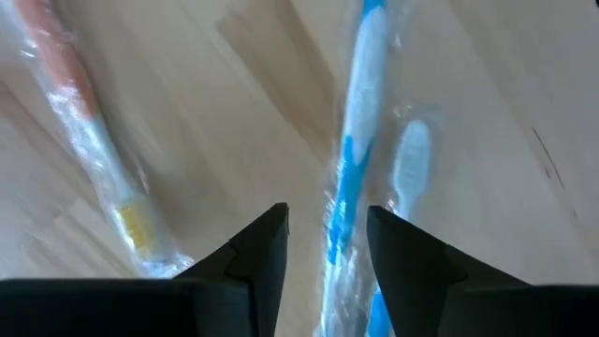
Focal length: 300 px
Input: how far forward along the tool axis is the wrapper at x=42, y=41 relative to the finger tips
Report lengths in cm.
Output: 3.4
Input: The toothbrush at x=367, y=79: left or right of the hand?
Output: right
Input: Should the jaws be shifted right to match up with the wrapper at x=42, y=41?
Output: no
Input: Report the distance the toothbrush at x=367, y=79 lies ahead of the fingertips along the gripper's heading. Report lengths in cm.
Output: 3.7
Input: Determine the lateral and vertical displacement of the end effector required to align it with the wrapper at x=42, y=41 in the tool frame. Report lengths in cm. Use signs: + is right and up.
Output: [-11.4, 6.3]
